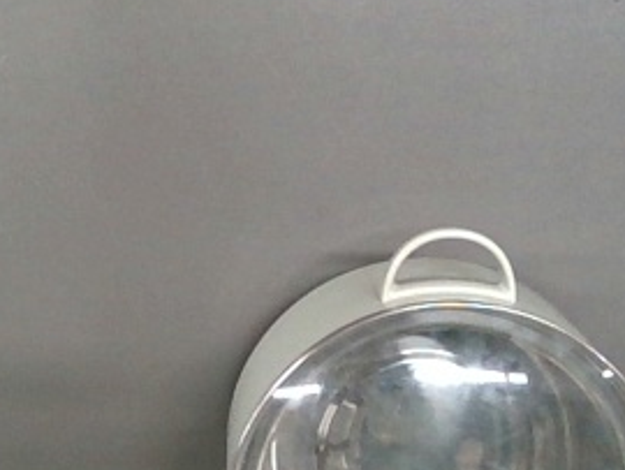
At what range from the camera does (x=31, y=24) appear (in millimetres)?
566

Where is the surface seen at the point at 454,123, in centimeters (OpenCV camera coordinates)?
(9.1, -7.2, 59.3)

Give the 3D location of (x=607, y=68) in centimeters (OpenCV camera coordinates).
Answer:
(18.8, -10.7, 59.4)

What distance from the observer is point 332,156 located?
23.25 inches

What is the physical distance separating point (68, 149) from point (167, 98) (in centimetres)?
7.3

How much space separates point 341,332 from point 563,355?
0.12 meters

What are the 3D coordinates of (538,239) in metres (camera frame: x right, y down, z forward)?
(0.148, 0.003, 0.607)

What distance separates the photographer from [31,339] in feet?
1.95

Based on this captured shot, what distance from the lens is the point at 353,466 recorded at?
58.8cm

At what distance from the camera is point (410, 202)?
59.8 centimetres

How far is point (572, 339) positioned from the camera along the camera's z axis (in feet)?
1.57

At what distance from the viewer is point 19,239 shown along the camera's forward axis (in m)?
0.58

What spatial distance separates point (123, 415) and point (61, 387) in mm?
47

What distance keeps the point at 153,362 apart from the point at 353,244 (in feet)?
0.51

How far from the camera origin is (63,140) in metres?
0.58

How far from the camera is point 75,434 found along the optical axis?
1.985 ft

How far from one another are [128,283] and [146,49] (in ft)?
0.50

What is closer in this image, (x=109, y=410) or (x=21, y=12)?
(x=21, y=12)

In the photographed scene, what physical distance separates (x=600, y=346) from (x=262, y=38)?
30.6 centimetres
